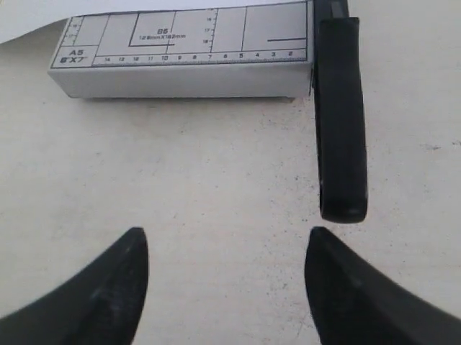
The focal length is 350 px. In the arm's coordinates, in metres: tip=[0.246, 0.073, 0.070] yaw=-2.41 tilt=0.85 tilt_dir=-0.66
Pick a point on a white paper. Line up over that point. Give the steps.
White paper: pixel (21, 16)
Spot straight below the gripper: (254, 286)
Offset right in the picture ~ -0.176 m
Offset up in the picture ~ 0.201 m
Picture right, in the arm's axes = (cos(yaw), sin(yaw)) = (cos(-2.41), sin(-2.41)) = (-0.744, -0.668)
Picture up, in the arm's axes = (-sin(yaw), cos(yaw)) = (0.668, -0.744)
Move = offset right * picture right + offset up * picture up = -0.176 * (-0.744, -0.668) + 0.201 * (0.668, -0.744) = (0.265, -0.032) m
Target = tip + move = (0.246, 0.073) + (0.265, -0.032) = (0.511, 0.041) m
Length of the move = sqrt(0.265**2 + (-0.032)**2) = 0.267 m
Lined up before moving (within 0.02 m)? 0.267 >= 0.02, so no
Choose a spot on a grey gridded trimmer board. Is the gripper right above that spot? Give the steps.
Grey gridded trimmer board: pixel (252, 50)
Spot straight below the gripper: (254, 286)
Offset right in the picture ~ 0.006 m
Offset up in the picture ~ 0.136 m
Picture right, in the arm's axes = (cos(yaw), sin(yaw)) = (cos(-2.41), sin(-2.41)) = (-0.744, -0.668)
Picture up, in the arm's axes = (-sin(yaw), cos(yaw)) = (0.668, -0.744)
Move = offset right * picture right + offset up * picture up = 0.006 * (-0.744, -0.668) + 0.136 * (0.668, -0.744) = (0.086, -0.105) m
Target = tip + move = (0.246, 0.073) + (0.086, -0.105) = (0.332, -0.032) m
Length of the move = sqrt(0.086**2 + (-0.105)**2) = 0.136 m
Lined up (within 0.02 m)? 0.136 >= 0.02, so no
